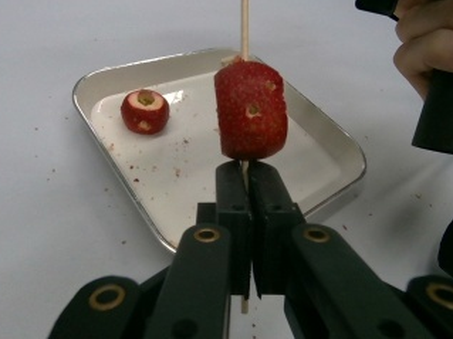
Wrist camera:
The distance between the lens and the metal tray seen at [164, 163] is 7.2 inches.
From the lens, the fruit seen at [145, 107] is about 7.3 inches away.
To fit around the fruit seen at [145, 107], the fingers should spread 1.1 inches.
